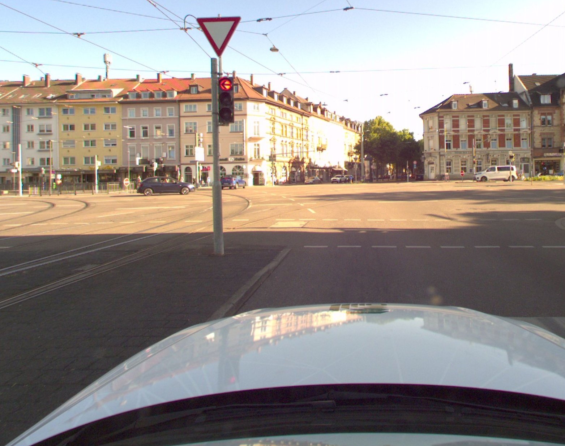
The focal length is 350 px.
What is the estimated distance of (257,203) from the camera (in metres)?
17.8

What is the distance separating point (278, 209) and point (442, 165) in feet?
155

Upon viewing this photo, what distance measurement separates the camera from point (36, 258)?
7.44 meters

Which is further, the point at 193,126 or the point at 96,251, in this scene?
the point at 193,126

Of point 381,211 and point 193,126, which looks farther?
point 193,126

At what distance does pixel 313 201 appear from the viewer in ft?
57.8

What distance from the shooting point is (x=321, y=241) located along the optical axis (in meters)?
7.72

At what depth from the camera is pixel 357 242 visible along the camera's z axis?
296 inches

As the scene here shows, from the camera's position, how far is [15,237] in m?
10.4

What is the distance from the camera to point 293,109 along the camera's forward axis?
221 ft

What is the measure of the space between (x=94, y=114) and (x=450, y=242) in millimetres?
69277

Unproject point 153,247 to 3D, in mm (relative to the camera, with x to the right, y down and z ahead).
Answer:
(-2427, 428, 7728)

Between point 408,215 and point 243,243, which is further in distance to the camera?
point 408,215

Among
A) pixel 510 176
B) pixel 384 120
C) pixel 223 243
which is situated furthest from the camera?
pixel 384 120

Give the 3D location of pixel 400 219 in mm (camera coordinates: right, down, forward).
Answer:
(3651, -79, 10429)

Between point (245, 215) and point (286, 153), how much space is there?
4701cm

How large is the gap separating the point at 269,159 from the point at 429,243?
2203 inches

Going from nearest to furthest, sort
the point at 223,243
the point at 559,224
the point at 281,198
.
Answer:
the point at 223,243 → the point at 559,224 → the point at 281,198

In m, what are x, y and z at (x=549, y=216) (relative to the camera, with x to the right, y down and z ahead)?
(8.44, -0.10, 9.81)

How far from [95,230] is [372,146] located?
59.9m

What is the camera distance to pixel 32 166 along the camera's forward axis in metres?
67.5

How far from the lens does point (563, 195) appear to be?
16.2 m

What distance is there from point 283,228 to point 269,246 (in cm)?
207
